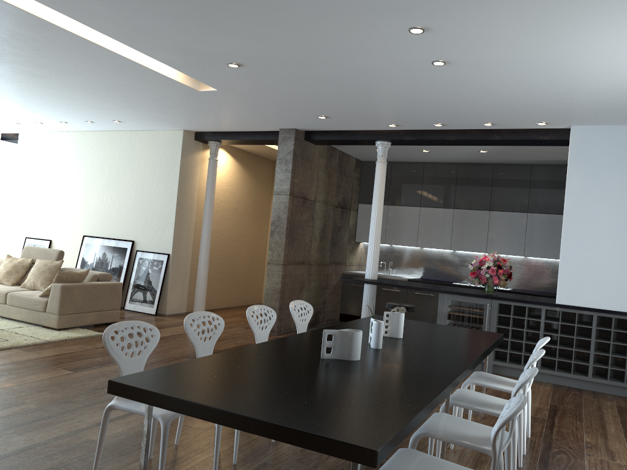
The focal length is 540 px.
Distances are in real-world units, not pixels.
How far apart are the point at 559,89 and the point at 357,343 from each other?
11.1 ft

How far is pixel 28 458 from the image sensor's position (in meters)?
3.11

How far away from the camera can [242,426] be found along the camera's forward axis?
1.99 meters

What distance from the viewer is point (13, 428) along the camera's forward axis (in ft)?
11.6

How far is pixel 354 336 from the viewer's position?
10.2 ft

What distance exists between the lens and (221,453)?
3.43m

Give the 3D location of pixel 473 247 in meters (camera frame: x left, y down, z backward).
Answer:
(-2.73, 0.21, -9.27)

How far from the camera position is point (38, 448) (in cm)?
327

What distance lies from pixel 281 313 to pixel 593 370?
4053 mm

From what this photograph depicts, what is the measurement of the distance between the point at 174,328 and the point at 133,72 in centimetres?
358

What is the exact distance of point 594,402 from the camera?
562 centimetres

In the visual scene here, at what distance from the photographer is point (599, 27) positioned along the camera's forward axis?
143 inches

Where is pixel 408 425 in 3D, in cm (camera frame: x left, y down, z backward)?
(-37, 73, -209)

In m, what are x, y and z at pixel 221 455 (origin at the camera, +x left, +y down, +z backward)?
(0.58, 1.38, -3.41)

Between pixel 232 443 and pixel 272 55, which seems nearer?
pixel 232 443

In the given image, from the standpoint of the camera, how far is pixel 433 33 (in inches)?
158

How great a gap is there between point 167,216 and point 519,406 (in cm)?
747

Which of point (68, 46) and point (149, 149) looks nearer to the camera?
point (68, 46)

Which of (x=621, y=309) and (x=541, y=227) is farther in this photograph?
(x=541, y=227)

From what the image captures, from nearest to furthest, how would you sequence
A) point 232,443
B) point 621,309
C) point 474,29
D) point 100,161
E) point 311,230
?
point 232,443 < point 474,29 < point 621,309 < point 311,230 < point 100,161

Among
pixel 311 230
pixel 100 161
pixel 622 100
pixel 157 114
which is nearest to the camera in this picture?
pixel 622 100

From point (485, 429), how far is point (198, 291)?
6574mm

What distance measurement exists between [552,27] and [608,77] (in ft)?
4.02
